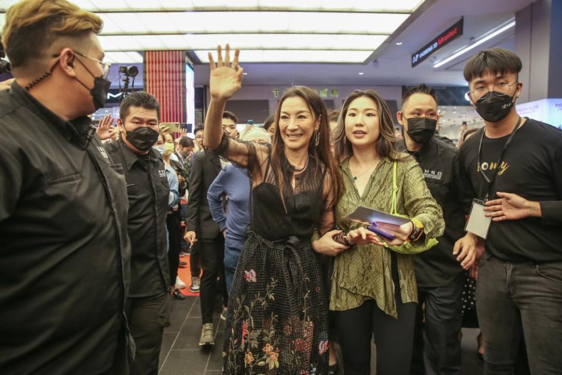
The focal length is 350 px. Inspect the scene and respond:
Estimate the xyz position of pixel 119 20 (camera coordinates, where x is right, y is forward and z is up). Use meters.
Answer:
(-3.13, 6.74, 3.24)

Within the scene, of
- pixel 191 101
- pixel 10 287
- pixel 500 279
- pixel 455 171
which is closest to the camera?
pixel 10 287

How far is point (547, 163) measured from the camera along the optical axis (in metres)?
1.62

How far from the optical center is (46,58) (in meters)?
1.00

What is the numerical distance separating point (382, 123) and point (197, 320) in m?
2.77

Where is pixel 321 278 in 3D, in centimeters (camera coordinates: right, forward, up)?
(19, 166, -43)

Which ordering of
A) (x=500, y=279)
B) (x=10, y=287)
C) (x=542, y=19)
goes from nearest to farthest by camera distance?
(x=10, y=287) → (x=500, y=279) → (x=542, y=19)

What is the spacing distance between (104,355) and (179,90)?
8515mm

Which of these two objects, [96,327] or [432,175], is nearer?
[96,327]

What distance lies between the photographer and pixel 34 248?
2.99 feet

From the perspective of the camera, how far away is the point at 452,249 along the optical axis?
2.02 m

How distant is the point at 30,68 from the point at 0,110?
0.54 ft

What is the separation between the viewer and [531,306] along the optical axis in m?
1.59

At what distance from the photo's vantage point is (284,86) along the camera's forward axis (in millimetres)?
14281

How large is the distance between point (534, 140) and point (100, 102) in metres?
1.89

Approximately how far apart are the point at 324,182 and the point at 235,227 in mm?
1021

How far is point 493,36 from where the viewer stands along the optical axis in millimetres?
8312

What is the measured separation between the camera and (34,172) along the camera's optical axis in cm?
88

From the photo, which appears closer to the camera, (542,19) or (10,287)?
(10,287)

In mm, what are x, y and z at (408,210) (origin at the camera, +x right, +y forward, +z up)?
(627, 1714, -113)

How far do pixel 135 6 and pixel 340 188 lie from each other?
6.16m

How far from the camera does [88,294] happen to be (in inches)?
40.3

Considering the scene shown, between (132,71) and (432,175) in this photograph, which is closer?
(432,175)
